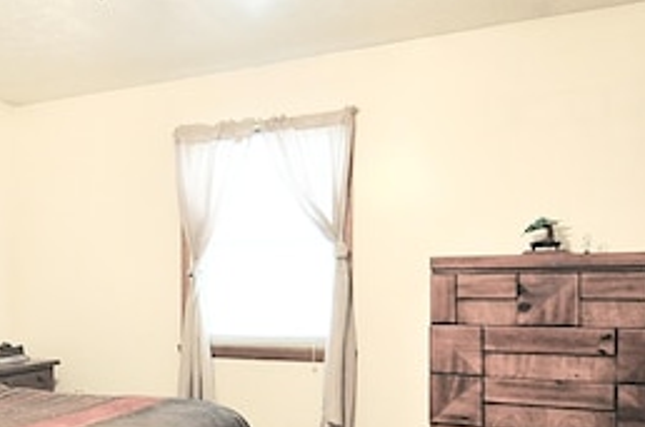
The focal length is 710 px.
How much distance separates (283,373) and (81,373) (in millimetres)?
1511

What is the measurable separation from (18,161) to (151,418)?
3.07m

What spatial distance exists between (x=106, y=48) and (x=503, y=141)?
2.24 meters

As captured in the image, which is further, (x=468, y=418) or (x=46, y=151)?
(x=46, y=151)

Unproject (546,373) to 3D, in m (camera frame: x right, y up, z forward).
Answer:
(0.97, -0.75, 3.50)

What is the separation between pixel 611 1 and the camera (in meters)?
4.02

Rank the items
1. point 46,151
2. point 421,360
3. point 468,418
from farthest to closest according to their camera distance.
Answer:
point 46,151, point 421,360, point 468,418

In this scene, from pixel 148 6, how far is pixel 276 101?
1.23m

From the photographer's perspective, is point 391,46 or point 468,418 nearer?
point 468,418

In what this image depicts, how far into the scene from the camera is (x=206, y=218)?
451 centimetres

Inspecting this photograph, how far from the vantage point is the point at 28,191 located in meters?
4.95

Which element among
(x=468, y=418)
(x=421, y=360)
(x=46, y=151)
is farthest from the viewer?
(x=46, y=151)

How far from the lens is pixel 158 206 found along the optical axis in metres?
4.69

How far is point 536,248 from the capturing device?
3804mm

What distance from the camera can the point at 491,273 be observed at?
3.59m

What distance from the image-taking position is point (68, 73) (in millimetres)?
4406

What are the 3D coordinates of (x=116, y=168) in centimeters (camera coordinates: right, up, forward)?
(-144, 31, 478)

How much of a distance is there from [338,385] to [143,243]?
1.62 metres

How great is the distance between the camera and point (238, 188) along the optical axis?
4.52m

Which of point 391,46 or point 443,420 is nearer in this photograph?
point 443,420

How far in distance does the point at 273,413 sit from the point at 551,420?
5.19 ft

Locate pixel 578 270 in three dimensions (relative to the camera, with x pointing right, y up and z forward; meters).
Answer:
(1.08, -0.28, 3.50)

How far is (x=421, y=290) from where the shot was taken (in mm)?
4216
